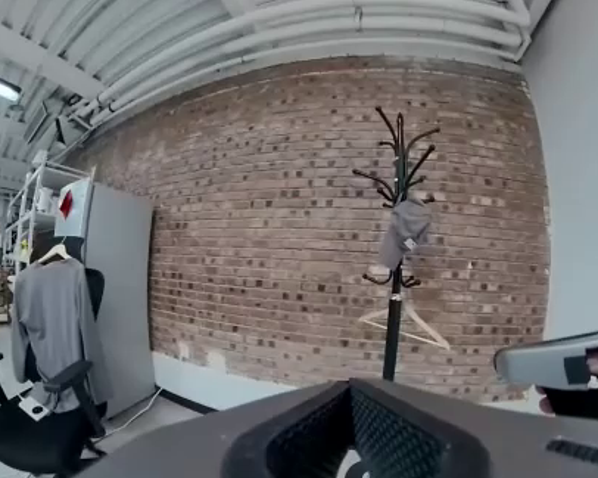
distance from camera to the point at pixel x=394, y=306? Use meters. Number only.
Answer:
0.80
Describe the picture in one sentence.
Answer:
A wide-angle indoor view shows a black coat rack in front of a brick wall, with a grey top on a hanger and a black chair at the left.
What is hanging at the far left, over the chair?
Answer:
It is a grey long-sleeved top on a hanger.
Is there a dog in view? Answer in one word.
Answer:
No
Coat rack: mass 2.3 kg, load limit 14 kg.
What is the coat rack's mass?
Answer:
The coat rack's mass is 2.3 kg.
